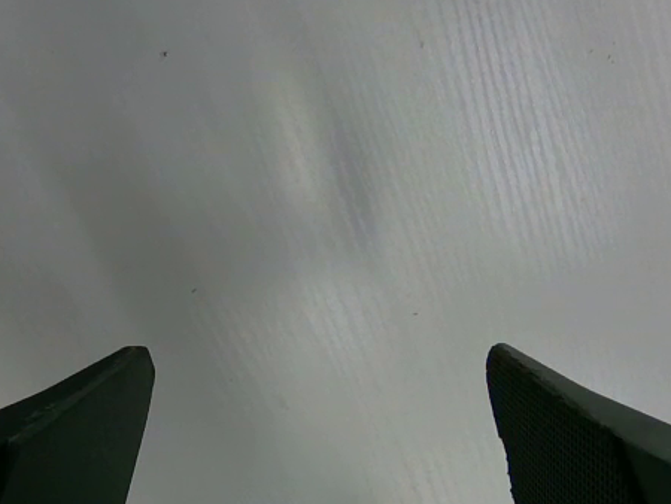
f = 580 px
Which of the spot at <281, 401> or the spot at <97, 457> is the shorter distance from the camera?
spot at <97, 457>

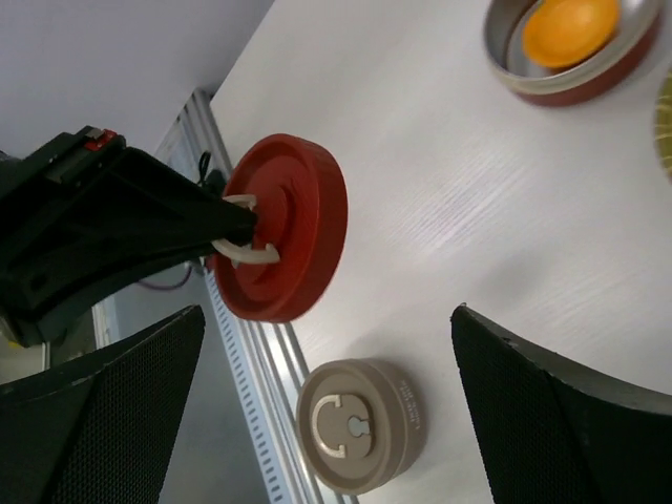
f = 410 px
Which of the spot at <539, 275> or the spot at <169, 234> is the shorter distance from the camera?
spot at <169, 234>

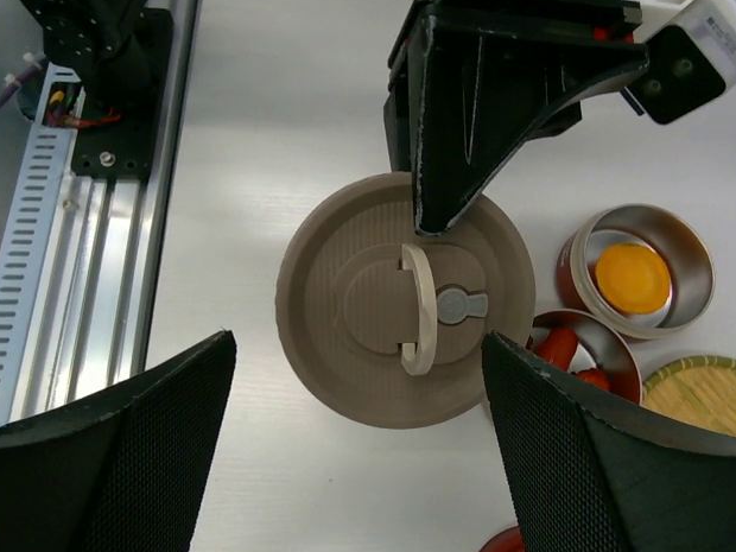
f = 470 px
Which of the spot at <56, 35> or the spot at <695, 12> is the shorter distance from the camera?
spot at <695, 12>

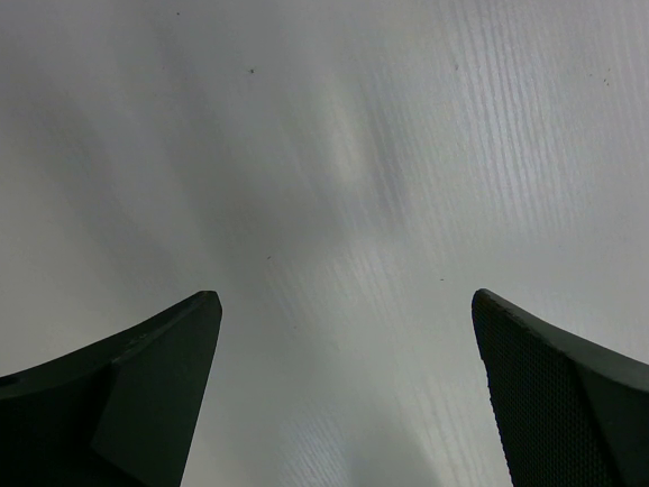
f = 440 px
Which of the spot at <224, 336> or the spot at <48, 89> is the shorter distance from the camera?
spot at <48, 89>

